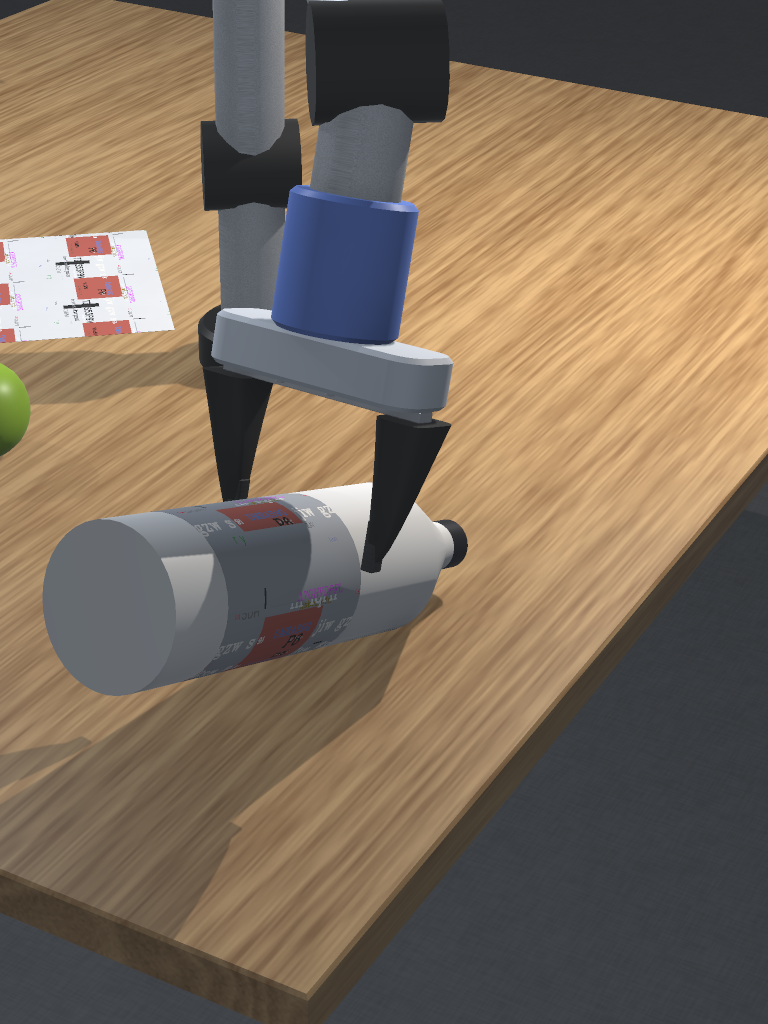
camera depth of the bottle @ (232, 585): 3.3 ft
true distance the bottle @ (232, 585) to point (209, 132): 1.7 ft
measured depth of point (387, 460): 3.5 ft
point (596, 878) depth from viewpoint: 7.6 ft
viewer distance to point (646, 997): 7.0 ft
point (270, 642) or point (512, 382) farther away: point (512, 382)
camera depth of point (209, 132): 4.7 ft
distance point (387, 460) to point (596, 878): 4.4 ft
